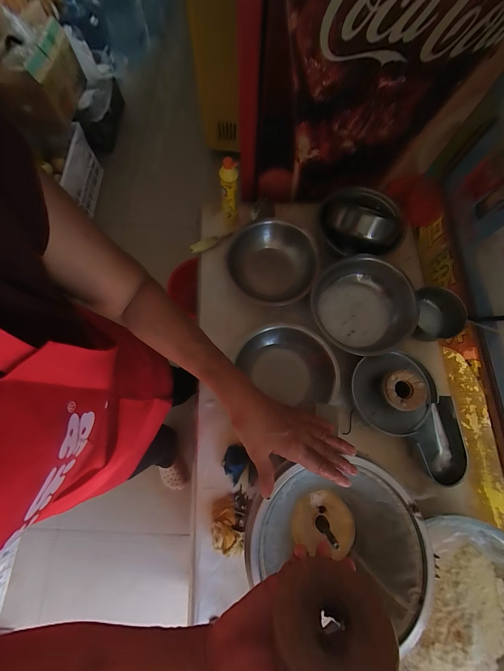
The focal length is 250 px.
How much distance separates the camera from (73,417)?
238 mm

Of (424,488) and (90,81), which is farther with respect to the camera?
(90,81)

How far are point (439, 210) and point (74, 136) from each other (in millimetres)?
1860

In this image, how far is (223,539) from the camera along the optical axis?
62.6cm

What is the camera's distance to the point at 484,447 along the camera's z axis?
0.758 m

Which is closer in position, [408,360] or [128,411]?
[128,411]

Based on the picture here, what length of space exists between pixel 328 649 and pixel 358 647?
24 mm

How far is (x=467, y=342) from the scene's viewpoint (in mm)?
819

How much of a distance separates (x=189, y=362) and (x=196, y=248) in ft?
2.223

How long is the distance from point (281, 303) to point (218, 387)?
534mm

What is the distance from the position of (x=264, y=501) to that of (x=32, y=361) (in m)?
0.305

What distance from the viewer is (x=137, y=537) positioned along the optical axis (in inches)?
43.50

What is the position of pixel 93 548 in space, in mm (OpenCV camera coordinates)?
(-670, 900, 1071)

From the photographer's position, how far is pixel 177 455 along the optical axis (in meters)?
1.123

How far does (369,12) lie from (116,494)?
73.44 inches

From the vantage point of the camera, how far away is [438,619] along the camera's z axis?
57.8cm

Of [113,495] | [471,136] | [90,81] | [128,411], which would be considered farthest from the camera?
[90,81]

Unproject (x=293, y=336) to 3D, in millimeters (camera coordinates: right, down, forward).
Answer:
(132, 5, 807)

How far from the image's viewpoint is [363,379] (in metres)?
0.764

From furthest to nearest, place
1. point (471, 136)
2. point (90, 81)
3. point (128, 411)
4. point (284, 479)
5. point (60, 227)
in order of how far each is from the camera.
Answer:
1. point (90, 81)
2. point (471, 136)
3. point (128, 411)
4. point (284, 479)
5. point (60, 227)

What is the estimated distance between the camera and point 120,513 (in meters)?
1.160

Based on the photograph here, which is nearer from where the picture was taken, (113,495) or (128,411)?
(128,411)

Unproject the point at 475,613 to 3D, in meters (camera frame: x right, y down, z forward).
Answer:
(0.514, 0.640, 0.584)
